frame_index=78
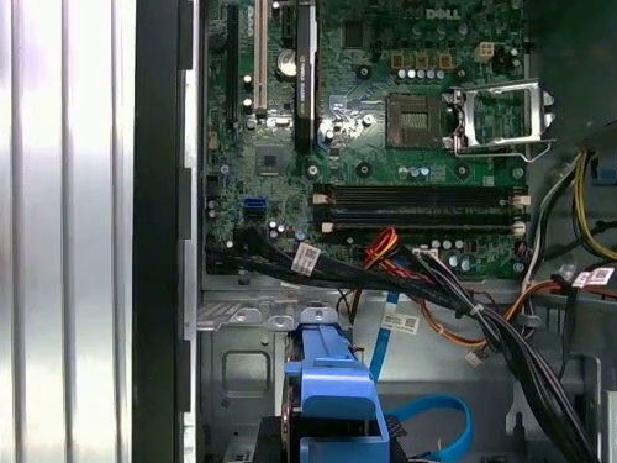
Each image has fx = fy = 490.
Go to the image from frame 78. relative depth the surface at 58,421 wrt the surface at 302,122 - 2.6 inches.
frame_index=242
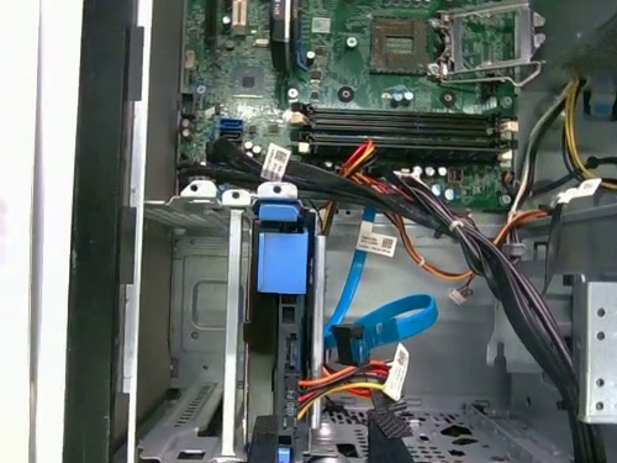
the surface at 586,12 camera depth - 11.6 inches.
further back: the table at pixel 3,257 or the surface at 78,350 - The table at pixel 3,257.
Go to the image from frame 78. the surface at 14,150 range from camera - 15.0 inches.
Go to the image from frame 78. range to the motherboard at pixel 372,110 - 14.9 inches.
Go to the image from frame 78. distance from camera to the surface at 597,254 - 13.9 inches.
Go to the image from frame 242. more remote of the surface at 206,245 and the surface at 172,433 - The surface at 206,245.
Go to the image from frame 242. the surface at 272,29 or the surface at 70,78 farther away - The surface at 70,78.
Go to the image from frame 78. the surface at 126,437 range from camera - 14.7 inches.
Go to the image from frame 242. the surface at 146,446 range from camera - 8.6 inches.
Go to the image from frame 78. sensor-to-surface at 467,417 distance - 14.9 inches.
